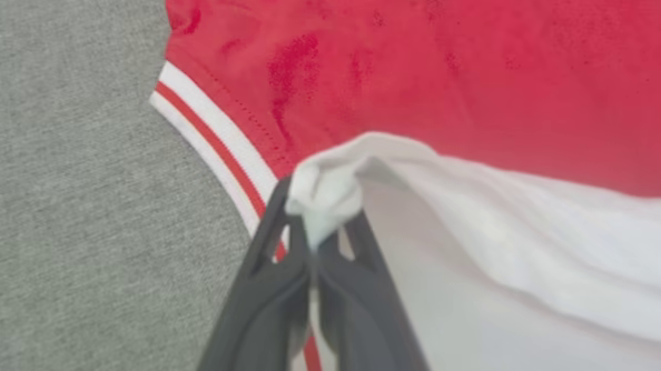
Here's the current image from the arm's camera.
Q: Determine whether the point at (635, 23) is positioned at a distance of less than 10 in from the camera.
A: yes
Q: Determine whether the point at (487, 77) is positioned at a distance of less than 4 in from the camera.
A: no
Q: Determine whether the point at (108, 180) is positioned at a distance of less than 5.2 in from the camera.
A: no
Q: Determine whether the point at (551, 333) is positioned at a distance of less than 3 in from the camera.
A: no
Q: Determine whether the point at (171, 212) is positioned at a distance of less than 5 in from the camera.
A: no
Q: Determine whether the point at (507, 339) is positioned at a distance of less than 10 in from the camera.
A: yes
